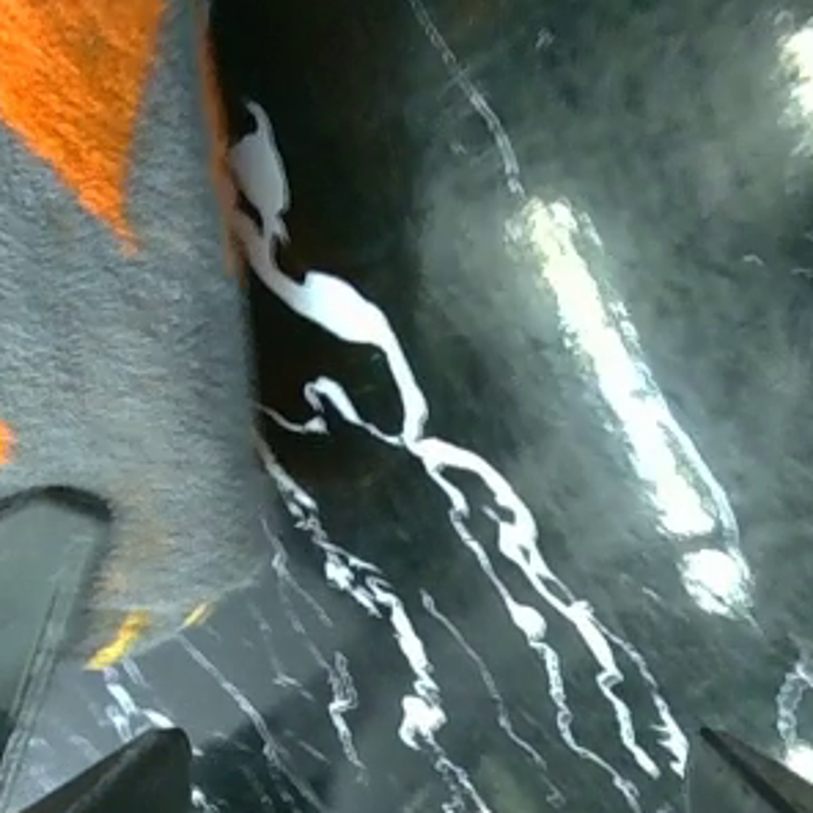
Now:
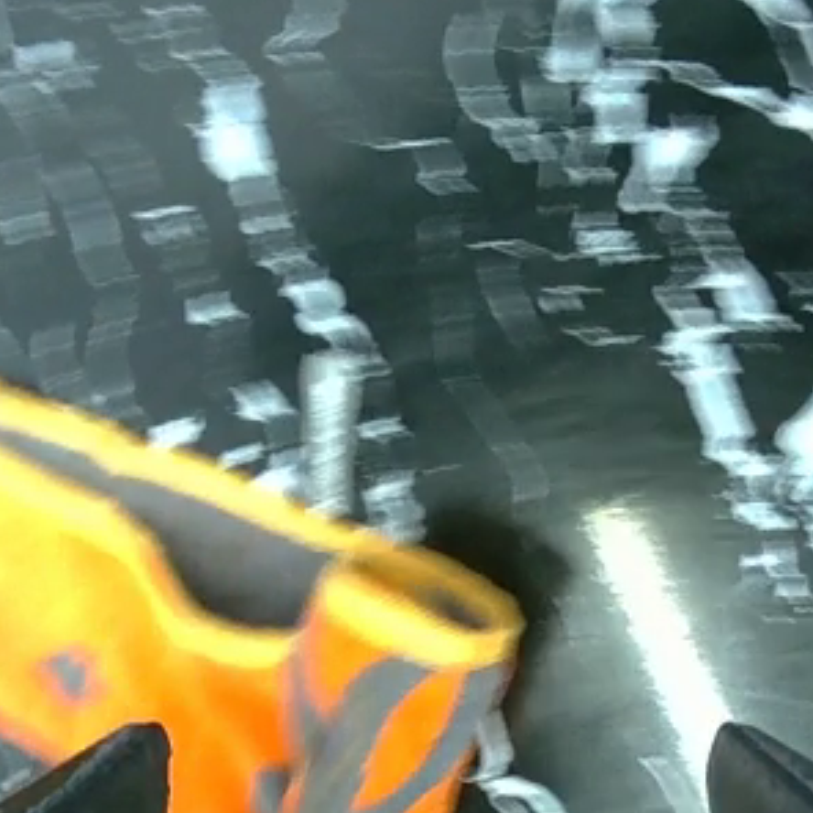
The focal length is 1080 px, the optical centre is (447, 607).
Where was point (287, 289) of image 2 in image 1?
out of view
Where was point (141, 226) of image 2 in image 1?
out of view
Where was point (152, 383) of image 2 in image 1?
out of view
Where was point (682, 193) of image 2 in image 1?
out of view
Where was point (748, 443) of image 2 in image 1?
out of view
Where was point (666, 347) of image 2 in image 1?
out of view
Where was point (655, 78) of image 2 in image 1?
out of view
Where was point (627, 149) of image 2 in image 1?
out of view
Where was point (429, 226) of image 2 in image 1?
out of view
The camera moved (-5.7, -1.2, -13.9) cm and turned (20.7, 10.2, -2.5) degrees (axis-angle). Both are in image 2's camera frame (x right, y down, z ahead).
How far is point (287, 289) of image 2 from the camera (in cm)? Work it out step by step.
Same point in image 1: out of view, so can't triangulate
Depth by eye ≈ 32.6 cm
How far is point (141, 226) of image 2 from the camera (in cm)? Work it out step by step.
Same point in image 1: out of view, so can't triangulate
Depth by eye ≈ 34.6 cm
